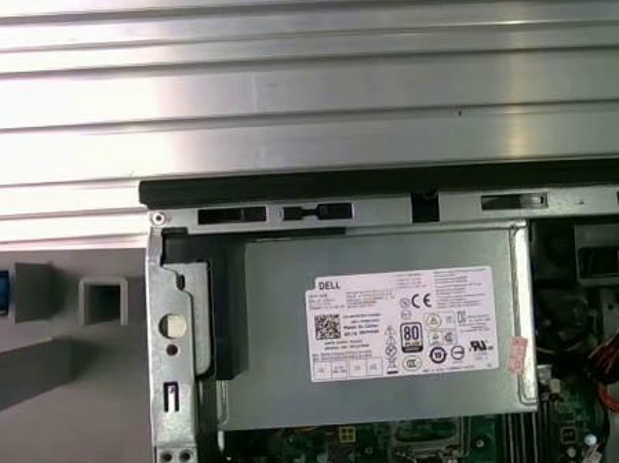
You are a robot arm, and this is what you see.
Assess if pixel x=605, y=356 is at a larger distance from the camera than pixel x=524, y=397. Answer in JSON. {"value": true}
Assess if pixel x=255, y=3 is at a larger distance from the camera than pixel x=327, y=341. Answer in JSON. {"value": true}
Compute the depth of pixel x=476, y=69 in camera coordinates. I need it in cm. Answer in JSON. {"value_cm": 38.6}
